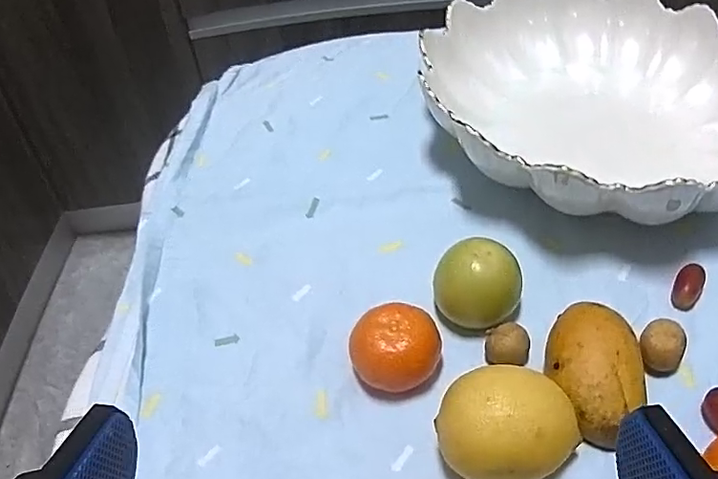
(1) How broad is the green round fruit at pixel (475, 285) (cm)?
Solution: 4.6cm
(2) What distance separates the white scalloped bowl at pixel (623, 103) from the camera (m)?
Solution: 0.441m
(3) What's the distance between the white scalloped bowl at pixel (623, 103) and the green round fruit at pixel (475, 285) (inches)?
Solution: 10.0in
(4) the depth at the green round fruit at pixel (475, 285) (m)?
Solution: 0.292m
